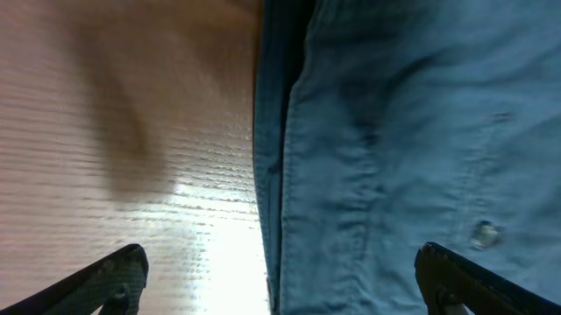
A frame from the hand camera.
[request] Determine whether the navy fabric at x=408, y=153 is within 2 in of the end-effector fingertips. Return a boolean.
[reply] False
